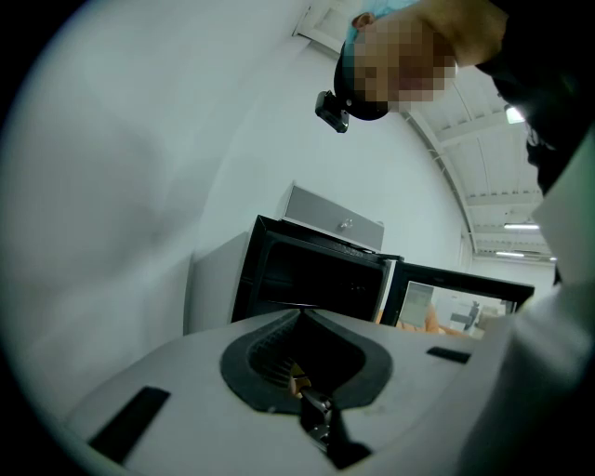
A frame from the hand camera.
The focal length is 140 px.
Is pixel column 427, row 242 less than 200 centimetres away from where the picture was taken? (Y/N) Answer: Y
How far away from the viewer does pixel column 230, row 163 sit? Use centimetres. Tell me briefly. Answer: The camera is 46 centimetres from pixel column 230, row 163.
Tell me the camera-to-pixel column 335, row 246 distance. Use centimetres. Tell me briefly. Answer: Pixel column 335, row 246 sits about 29 centimetres away.
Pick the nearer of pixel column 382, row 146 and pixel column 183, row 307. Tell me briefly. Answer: Pixel column 183, row 307, by the look of it.
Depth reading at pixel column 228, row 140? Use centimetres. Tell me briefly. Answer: Somewhere near 43 centimetres.
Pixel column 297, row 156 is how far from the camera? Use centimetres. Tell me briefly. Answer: Close to 57 centimetres.
